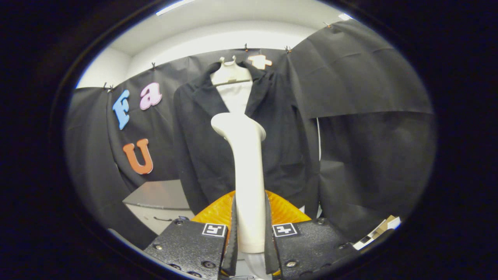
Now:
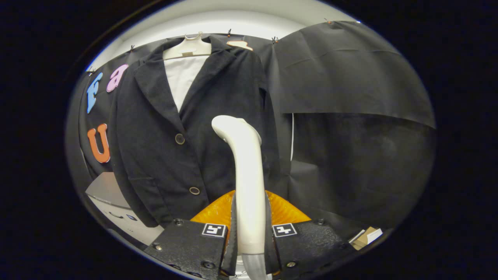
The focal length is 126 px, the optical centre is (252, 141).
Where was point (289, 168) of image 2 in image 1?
[318, 168]
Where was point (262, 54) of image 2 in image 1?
[281, 65]
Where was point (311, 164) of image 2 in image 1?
[338, 162]
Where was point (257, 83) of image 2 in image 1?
[289, 101]
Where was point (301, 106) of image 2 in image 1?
[323, 110]
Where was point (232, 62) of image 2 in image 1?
[270, 87]
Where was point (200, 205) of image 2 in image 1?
hidden
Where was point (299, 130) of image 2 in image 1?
[325, 132]
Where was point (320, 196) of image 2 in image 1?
[347, 190]
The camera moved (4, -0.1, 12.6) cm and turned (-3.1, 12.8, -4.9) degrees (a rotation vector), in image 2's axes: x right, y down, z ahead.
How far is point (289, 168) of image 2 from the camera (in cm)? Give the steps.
Match in image 1: (318, 168)
Lens distortion: too large to triangulate
Estimated depth ≈ 91.6 cm
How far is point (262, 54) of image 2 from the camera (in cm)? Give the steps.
Match in image 1: (281, 65)
Lens distortion: too large to triangulate
Estimated depth ≈ 77.5 cm
